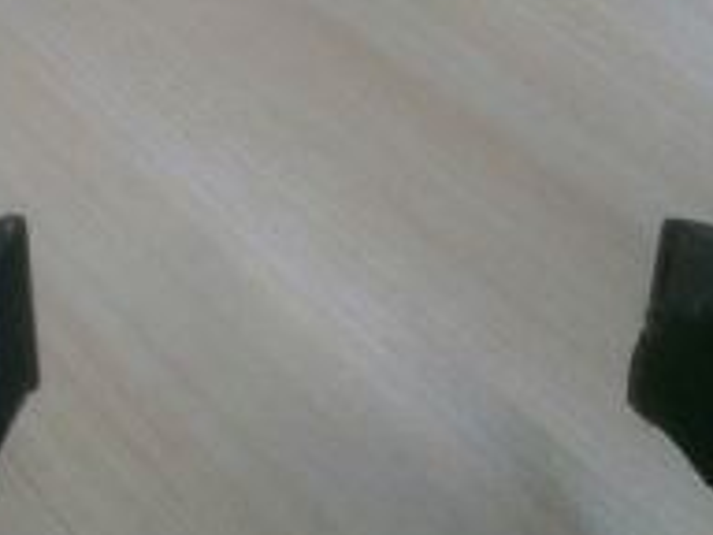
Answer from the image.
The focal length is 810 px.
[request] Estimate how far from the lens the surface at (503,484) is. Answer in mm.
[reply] approx. 132 mm
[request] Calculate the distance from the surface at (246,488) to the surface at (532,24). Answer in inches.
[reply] approx. 4.4 in
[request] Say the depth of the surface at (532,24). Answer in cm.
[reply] approx. 17.2 cm
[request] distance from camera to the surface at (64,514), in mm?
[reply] approx. 127 mm
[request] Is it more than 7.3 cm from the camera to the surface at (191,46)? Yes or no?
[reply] yes
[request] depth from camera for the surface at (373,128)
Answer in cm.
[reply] approx. 16.0 cm
